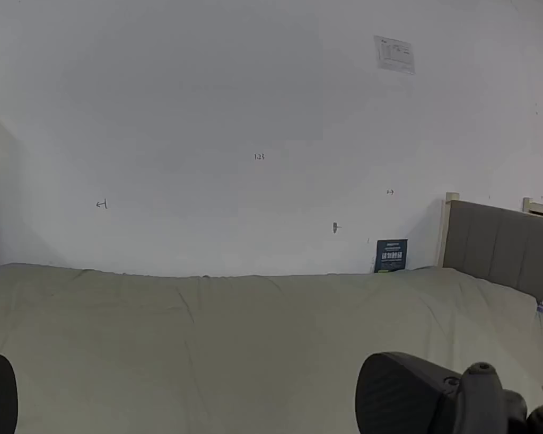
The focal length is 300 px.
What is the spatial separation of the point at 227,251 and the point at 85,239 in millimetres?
611

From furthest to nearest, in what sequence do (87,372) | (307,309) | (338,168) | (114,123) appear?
(338,168)
(114,123)
(307,309)
(87,372)

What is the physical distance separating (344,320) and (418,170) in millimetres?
882

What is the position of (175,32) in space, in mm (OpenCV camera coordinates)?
(-353, -773, 1051)

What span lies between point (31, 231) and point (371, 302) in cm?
140.3

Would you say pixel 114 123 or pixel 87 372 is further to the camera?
pixel 114 123

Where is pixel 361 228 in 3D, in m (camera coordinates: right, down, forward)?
(0.407, 0.052, 1.338)

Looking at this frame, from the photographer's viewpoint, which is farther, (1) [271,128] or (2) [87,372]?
(1) [271,128]

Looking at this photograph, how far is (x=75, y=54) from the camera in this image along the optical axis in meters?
0.966

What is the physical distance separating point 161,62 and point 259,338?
1072 millimetres

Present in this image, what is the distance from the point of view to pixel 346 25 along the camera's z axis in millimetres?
1199

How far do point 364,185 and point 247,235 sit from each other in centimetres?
55.6

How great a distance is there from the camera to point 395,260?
139.7cm

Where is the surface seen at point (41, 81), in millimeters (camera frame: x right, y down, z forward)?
(-961, -610, 947)

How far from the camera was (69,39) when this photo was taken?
94.7 cm

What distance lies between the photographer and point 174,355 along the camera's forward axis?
1.931 feet

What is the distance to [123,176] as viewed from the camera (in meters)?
1.093

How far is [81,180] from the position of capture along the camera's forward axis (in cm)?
105.7

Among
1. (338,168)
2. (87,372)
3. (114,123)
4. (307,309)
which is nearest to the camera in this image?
(87,372)

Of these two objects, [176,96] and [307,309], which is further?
[176,96]

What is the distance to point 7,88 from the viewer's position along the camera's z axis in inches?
35.73

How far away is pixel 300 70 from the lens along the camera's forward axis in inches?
46.61

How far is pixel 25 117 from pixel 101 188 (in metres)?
0.504
